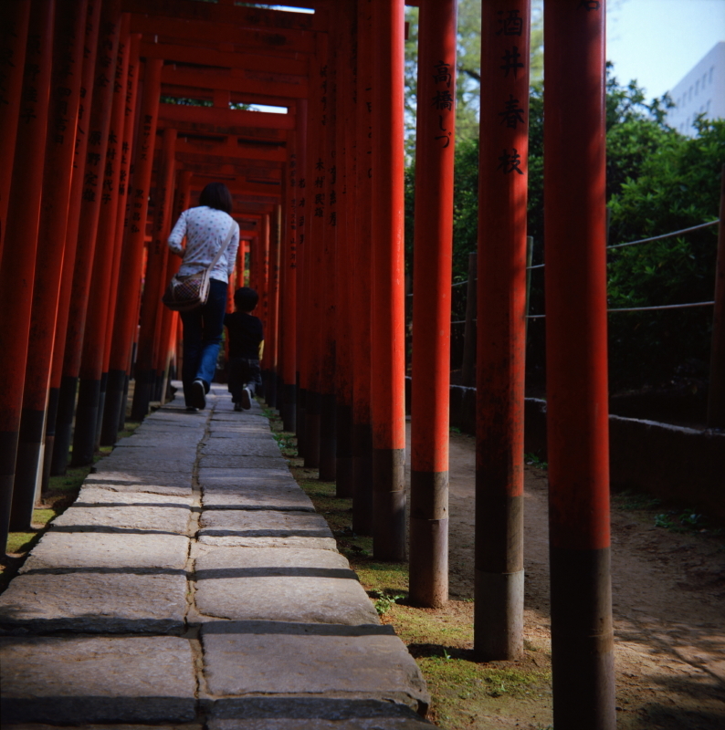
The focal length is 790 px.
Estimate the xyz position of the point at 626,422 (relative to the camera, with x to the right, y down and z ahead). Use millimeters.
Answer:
(1627, 357, 4836)

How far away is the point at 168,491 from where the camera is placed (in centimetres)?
375

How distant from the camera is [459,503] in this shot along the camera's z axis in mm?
4711

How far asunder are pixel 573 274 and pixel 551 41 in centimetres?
49

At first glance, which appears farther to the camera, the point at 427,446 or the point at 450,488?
the point at 450,488

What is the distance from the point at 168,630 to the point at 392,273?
161cm

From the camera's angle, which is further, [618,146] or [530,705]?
[618,146]

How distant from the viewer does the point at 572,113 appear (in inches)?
63.8

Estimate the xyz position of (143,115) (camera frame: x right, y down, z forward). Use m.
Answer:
(-1.90, -2.17, 6.82)

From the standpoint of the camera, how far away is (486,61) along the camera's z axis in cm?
219

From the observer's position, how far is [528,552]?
3.74m

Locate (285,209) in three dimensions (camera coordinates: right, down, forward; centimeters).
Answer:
(-87, -176, 887)

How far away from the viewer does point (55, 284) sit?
10.2 feet

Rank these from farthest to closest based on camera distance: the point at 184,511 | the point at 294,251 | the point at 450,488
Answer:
the point at 294,251 > the point at 450,488 > the point at 184,511

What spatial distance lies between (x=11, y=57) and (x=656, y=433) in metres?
3.70

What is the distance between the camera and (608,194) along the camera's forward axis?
1246 cm

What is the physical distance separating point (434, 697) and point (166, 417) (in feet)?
16.8

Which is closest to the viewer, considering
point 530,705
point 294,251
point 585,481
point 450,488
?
point 585,481

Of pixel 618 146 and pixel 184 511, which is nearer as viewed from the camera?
pixel 184 511

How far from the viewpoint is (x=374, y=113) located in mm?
3176

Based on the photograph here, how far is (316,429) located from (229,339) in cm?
331

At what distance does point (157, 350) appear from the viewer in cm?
812

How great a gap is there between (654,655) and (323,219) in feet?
10.7
